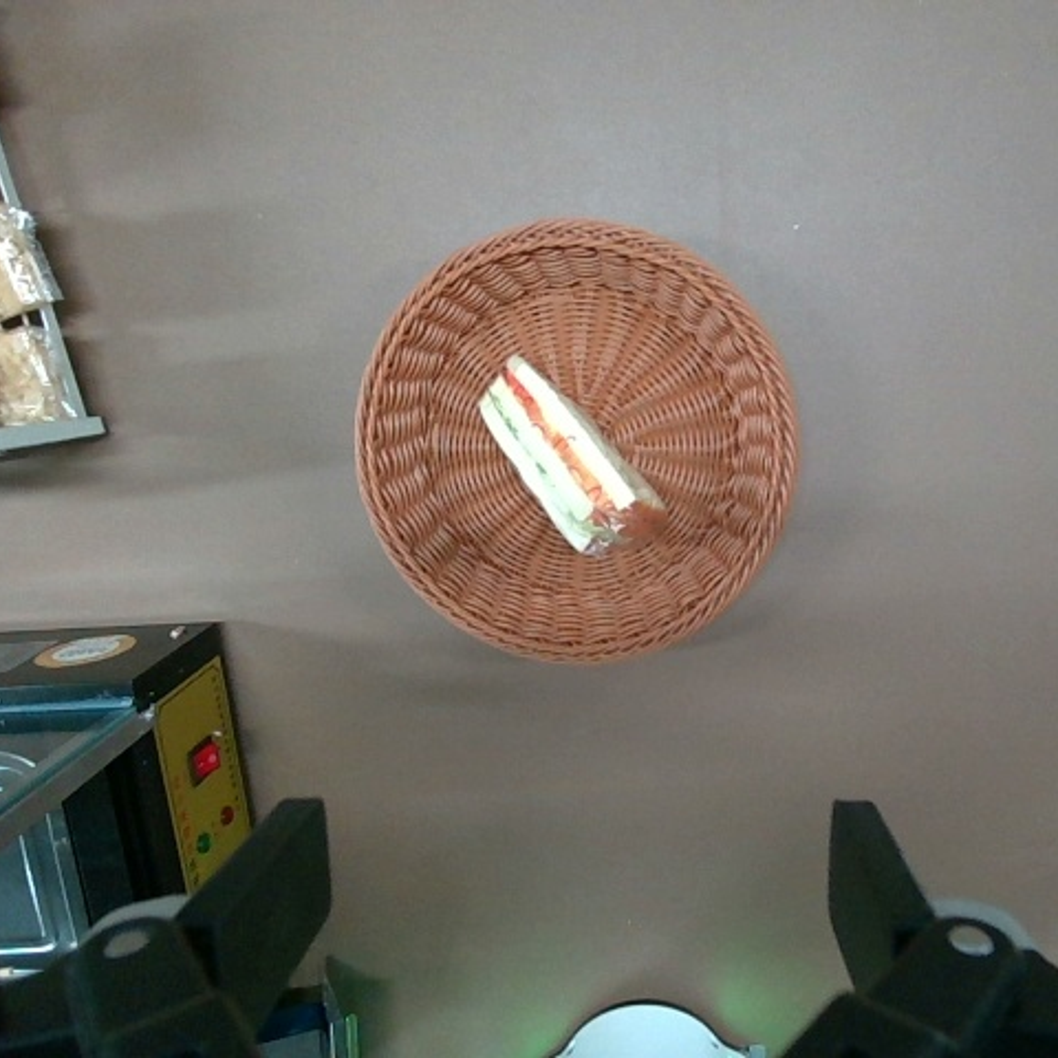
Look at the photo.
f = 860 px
the spot where the triangular white-bread sandwich at x=565, y=459 is: what camera-relative move (left/right, up/down, forward/back) gets the round reddish-brown woven wicker basket at x=717, y=333 there? Measure in inches. 3.8 inches to the left, 3.5 inches down and 1.9 inches back
Robot gripper fingers open to 25 inches: is the round reddish-brown woven wicker basket at x=717, y=333 too wide to fit between them? no
